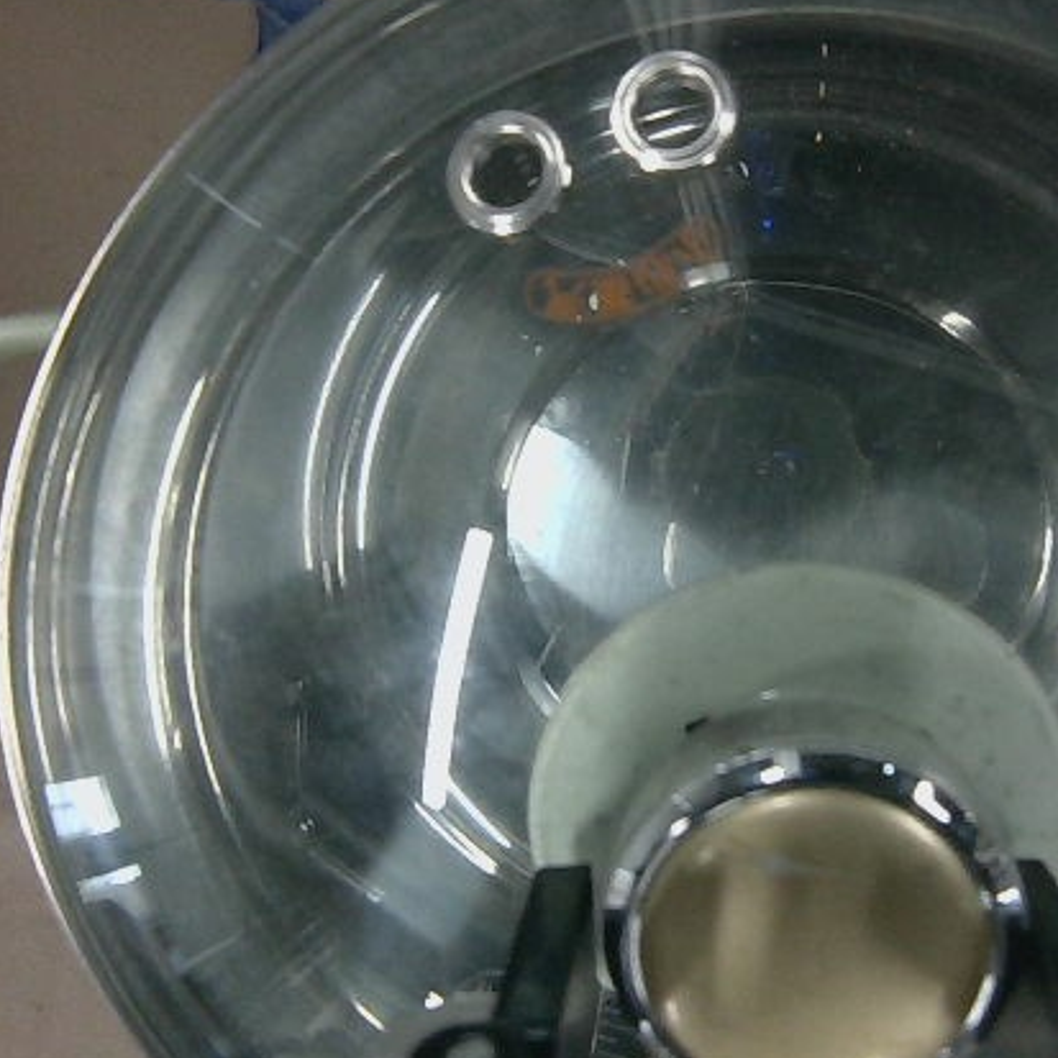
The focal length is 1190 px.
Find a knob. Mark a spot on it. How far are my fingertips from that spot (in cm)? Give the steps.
Where the fingertips would meet: at (784, 928), depth ≈ 16.0 cm
Knob: at (797, 913), depth ≈ 12.9 cm
Ahead = object depth - fingertip depth = 12.9 - 16.0 = -3.1 cm
Right of the fingertips ≈ -0.1 cm
Down from the fingertips ≈ -1.3 cm
Distance = √(ahead² + right² + down²) = √((-3.1)² + (-0.1)² + (-1.3)²) = 3.4 cm
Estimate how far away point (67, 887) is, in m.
0.181
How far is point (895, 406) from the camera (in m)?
0.270
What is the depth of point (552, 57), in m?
0.172
